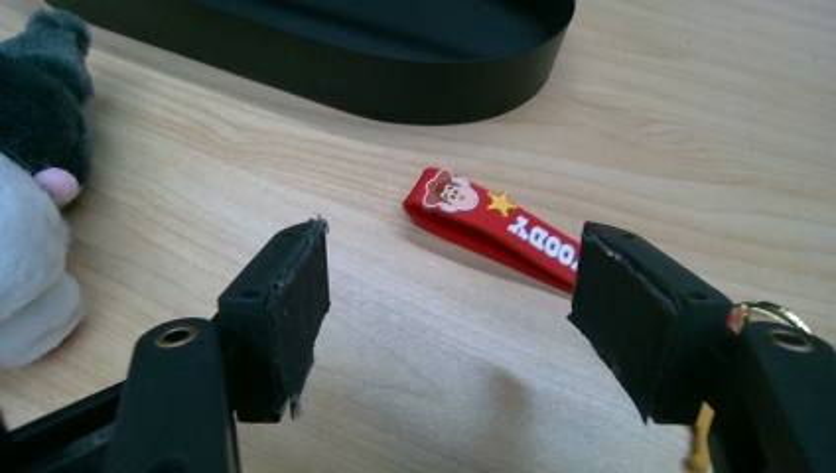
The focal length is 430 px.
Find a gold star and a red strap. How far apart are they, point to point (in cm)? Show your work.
Gold star: at (499, 203), depth: about 14.1 cm
Red strap: at (472, 215), depth: about 13.8 cm
Gap across the image: about 1.0 cm
Depth gap = 14.1 - 13.8 = 0.3 cm
Distance = sqrt(gap across the image^2 + depth gap^2) = sqrt(1.0^2 + 0.3^2) = 1.0 cm
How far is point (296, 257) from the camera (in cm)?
8.0
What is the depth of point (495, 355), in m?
0.124
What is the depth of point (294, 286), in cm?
7.6
